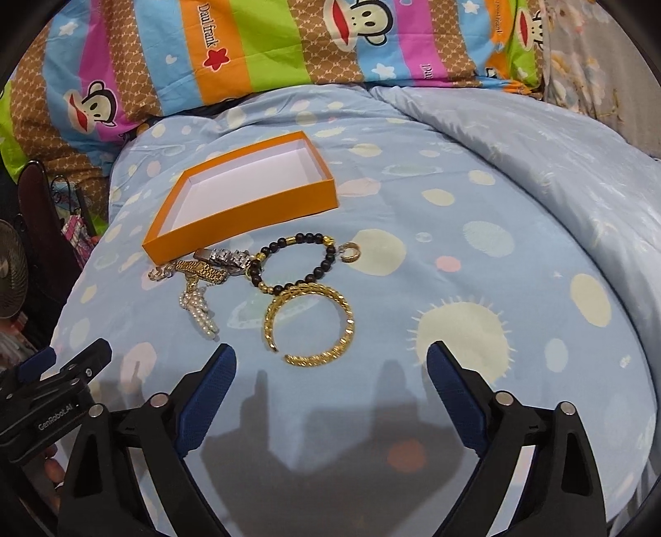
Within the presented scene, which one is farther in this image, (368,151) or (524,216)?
(368,151)

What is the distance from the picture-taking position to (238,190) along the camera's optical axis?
0.31 meters

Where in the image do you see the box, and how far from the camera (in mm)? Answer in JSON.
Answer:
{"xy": [248, 208], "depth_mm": 221}

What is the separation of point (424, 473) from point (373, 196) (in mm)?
239

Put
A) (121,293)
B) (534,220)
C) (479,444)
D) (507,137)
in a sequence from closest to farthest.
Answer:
1. (479,444)
2. (534,220)
3. (121,293)
4. (507,137)

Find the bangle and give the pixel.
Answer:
[310, 326]

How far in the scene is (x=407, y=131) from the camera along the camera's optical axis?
37.8cm

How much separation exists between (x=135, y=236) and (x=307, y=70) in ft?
1.84

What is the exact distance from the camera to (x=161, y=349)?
16.6cm

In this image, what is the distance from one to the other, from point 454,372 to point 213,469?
13.8 centimetres

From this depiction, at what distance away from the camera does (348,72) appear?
1.704ft

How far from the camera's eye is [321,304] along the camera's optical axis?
17.4 centimetres

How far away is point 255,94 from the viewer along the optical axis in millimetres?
515

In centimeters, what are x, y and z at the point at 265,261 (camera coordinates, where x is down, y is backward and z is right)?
(-1.4, -20.8, -5.6)

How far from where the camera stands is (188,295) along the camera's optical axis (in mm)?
186

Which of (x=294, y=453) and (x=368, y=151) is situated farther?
(x=368, y=151)

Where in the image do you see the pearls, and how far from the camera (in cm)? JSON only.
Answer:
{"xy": [198, 309], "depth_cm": 17.0}

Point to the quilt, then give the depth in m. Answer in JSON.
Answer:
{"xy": [474, 264], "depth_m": 0.175}

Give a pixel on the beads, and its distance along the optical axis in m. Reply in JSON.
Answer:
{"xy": [265, 264], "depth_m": 0.207}

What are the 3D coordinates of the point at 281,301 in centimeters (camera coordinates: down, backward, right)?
(1.6, -17.7, -3.6)

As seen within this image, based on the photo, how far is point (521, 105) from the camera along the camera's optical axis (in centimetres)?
44.4

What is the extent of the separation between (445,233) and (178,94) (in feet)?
2.33
